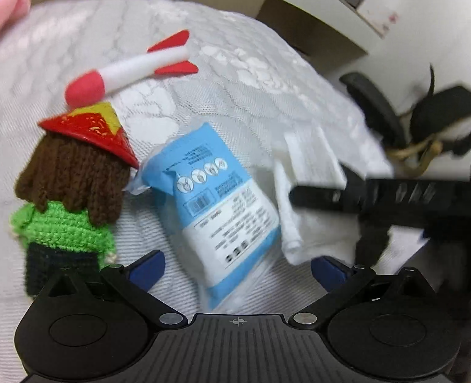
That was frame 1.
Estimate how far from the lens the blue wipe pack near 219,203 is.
0.128 m.
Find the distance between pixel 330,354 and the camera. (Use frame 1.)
0.044 m.
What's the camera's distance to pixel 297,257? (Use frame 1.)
0.146 m.
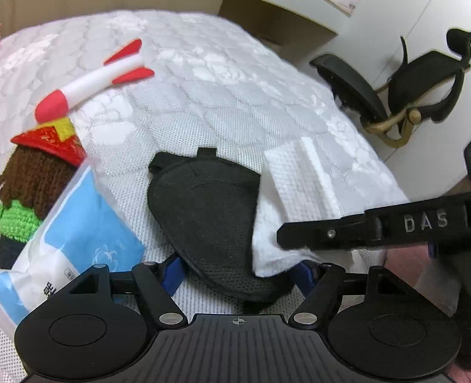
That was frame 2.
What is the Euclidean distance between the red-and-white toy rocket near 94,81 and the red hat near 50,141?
0.136 m.
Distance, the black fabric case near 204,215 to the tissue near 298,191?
0.063 m.
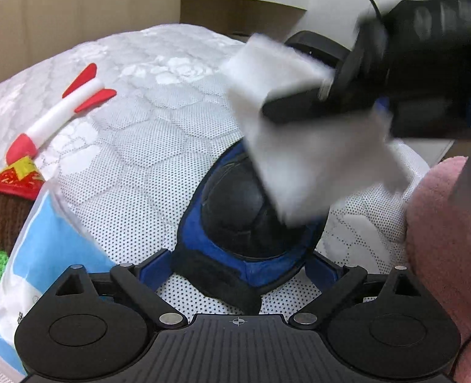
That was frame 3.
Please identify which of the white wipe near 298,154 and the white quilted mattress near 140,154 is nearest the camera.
The white wipe.
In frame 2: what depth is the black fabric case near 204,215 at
0.142 m.
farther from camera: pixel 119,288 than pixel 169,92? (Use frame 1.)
Nope.
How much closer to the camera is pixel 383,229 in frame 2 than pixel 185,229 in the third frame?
0.053 m.
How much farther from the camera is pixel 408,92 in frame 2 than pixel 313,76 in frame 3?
0.600 m.
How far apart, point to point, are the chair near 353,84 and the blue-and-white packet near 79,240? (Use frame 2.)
0.918 m.
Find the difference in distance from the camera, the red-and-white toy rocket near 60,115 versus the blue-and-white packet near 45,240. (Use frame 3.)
0.107 m.
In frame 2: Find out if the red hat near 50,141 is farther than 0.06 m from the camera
Yep.
